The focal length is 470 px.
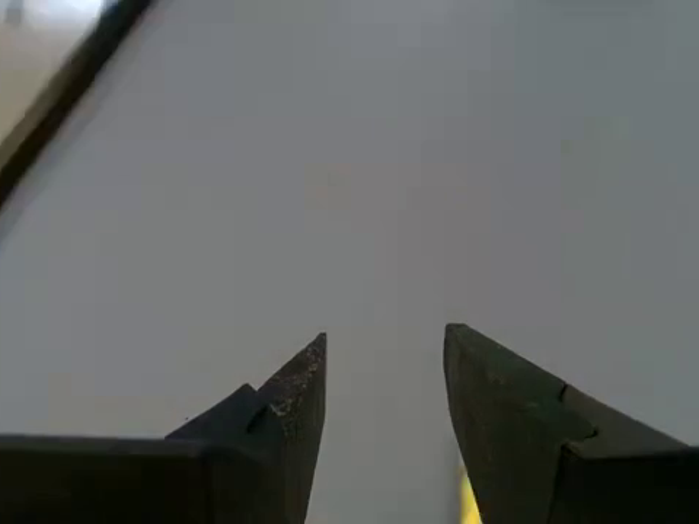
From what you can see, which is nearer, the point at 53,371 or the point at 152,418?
the point at 152,418

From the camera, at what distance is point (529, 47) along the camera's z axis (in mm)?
341

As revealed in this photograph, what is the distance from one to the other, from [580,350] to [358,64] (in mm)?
253

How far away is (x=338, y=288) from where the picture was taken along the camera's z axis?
264mm

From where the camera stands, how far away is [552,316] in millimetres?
240

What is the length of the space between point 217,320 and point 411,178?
0.15 meters

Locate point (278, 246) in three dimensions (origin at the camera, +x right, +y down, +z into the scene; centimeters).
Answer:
(-4.3, -0.9, 28.4)

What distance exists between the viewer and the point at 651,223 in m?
0.26

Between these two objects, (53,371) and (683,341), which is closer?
(683,341)

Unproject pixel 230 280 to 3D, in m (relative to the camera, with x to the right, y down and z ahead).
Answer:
(-0.071, 0.011, 0.277)

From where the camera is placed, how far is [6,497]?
0.04m

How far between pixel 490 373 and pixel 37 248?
1.088 ft

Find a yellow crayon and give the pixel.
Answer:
[466,504]

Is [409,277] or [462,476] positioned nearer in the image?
[462,476]

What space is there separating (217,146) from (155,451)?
32.5cm

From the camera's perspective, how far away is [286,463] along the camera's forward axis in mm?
66

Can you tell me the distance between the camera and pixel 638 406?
0.21 m

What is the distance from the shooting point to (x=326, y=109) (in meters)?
0.34
